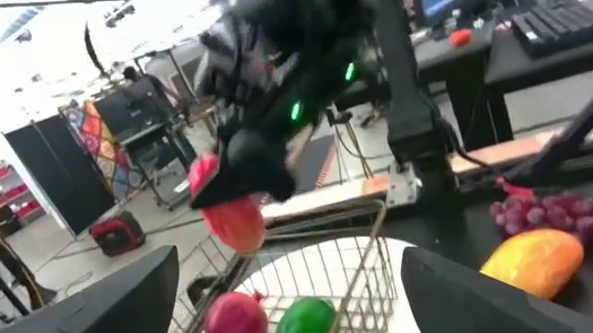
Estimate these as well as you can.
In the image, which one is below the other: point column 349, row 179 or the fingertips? The fingertips.
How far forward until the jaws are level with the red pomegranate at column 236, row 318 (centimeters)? 27.2 cm.
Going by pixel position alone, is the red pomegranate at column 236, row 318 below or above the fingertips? Below.
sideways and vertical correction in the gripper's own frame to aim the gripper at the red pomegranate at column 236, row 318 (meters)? Left 0.038 m, down 0.236 m.
